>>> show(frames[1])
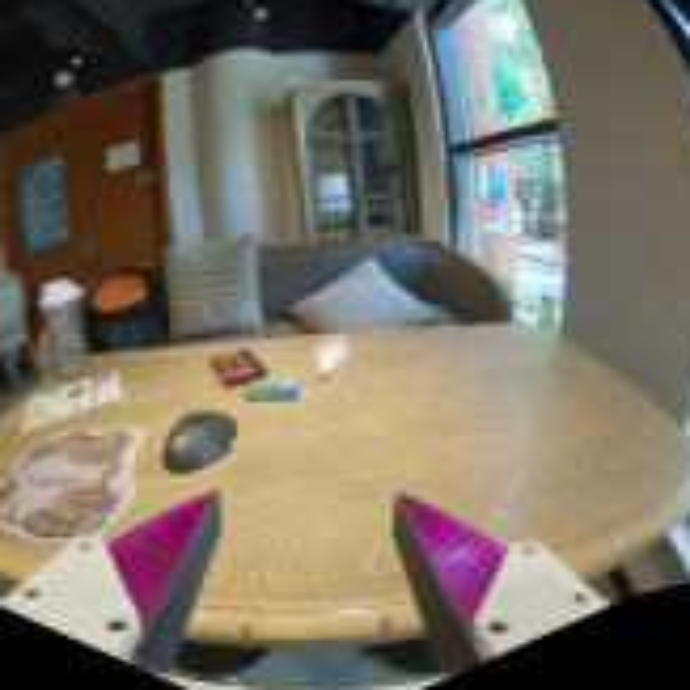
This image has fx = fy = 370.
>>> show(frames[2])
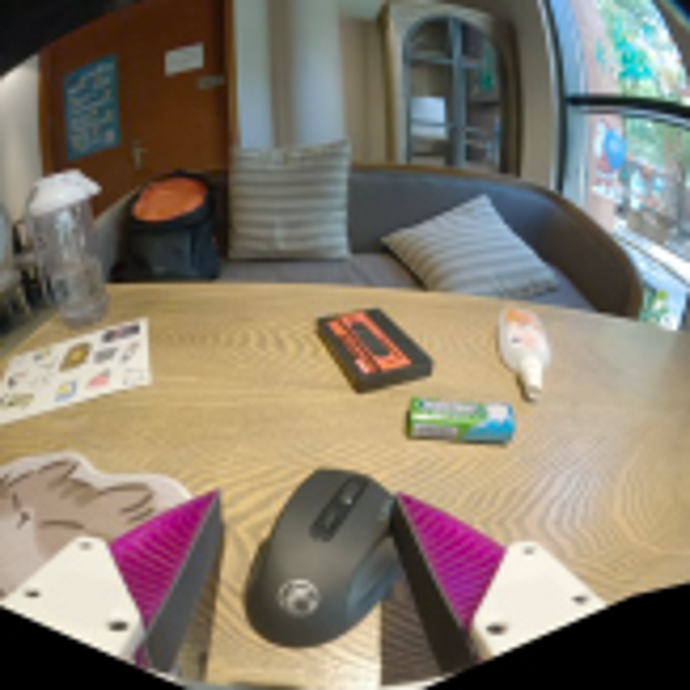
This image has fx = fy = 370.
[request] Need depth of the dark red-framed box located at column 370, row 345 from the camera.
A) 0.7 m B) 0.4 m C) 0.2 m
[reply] B
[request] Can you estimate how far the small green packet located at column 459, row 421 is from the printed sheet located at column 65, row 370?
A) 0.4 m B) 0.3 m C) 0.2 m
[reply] A
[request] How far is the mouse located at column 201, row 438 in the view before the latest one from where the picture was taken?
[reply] 0.4 m.
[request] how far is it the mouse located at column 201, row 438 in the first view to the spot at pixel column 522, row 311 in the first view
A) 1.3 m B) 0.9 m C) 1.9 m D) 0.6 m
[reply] C
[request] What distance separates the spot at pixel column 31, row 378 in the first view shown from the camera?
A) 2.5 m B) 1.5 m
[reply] A
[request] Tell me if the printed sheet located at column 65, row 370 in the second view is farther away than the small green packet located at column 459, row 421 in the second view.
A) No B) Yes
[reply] B
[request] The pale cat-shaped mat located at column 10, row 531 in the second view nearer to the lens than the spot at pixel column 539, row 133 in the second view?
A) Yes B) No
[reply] A
